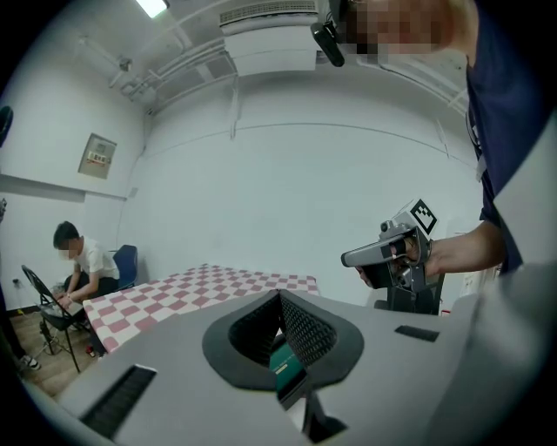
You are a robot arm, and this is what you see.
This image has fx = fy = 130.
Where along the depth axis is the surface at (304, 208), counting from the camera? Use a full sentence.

The camera is separated from the surface at (304, 208) by 101.8 centimetres.

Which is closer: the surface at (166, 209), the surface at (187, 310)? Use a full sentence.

In the depth comparison of the surface at (166, 209) and the surface at (187, 310), the closer one is the surface at (187, 310).

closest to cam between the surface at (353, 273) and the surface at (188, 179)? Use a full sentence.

Checking the surface at (353, 273) against the surface at (188, 179), the one with less depth is the surface at (353, 273).

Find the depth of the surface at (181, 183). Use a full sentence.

As far as I can tell, the surface at (181, 183) is 122.8 centimetres from the camera.

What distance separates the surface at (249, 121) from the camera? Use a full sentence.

As far as I can tell, the surface at (249, 121) is 112.6 centimetres from the camera.

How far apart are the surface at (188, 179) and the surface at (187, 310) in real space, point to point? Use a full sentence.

The surface at (188, 179) and the surface at (187, 310) are 128.5 centimetres apart.

